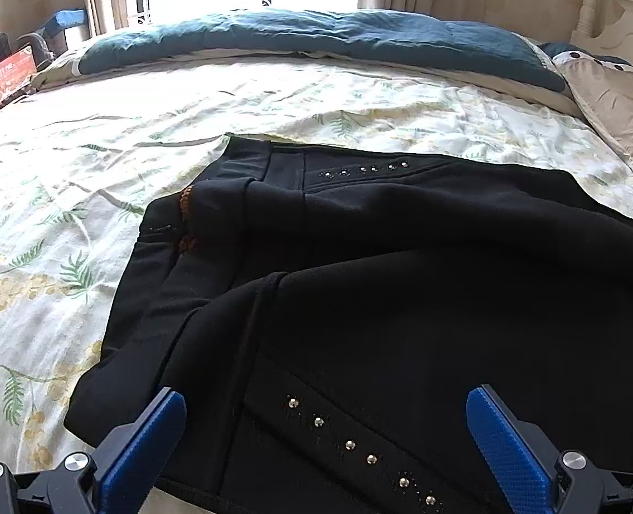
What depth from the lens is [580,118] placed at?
0.59 metres

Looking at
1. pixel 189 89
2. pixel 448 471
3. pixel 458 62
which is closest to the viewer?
pixel 448 471

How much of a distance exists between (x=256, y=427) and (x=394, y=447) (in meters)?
0.06

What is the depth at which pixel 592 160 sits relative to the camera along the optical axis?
42.7cm

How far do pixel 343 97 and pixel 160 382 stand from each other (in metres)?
0.47

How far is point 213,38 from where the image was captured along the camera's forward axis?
26.42 inches

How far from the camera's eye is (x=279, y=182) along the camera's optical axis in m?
0.27

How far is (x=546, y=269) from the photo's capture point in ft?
0.62

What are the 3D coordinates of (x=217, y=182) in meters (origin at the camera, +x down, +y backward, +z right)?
(-0.052, -0.225, -0.067)

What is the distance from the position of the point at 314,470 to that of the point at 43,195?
1.241 feet

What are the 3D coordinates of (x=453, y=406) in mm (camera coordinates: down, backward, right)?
(70, -142, 65)

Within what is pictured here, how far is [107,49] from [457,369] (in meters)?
1.08

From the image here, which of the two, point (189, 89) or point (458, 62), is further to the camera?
point (458, 62)

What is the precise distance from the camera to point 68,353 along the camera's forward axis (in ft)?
0.54

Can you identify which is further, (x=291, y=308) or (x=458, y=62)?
(x=458, y=62)

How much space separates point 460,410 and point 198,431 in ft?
0.41

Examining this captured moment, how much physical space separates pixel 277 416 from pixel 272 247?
10.3 centimetres

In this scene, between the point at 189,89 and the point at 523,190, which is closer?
the point at 523,190

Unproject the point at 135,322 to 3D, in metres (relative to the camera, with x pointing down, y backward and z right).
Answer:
(0.035, -0.176, -0.105)

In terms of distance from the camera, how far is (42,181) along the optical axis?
309mm

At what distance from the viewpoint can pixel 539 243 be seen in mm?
185

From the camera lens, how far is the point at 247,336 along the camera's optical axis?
15.8 centimetres

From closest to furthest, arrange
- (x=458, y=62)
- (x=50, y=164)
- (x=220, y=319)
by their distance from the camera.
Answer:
(x=220, y=319) < (x=50, y=164) < (x=458, y=62)
